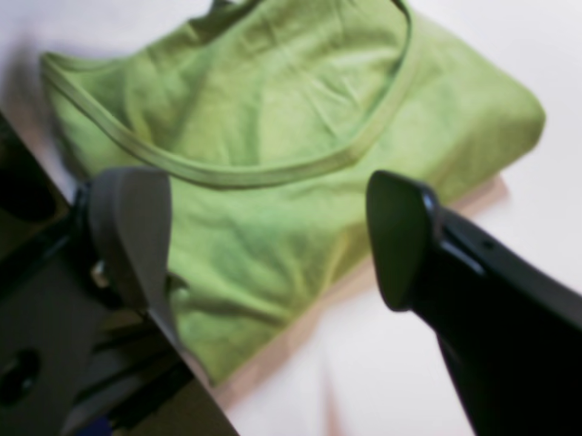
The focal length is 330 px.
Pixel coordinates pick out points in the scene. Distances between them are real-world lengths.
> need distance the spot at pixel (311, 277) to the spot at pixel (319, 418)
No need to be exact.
8 centimetres
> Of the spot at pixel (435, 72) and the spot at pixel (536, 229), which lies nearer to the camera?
The spot at pixel (435, 72)
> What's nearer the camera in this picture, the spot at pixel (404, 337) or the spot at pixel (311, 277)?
The spot at pixel (311, 277)
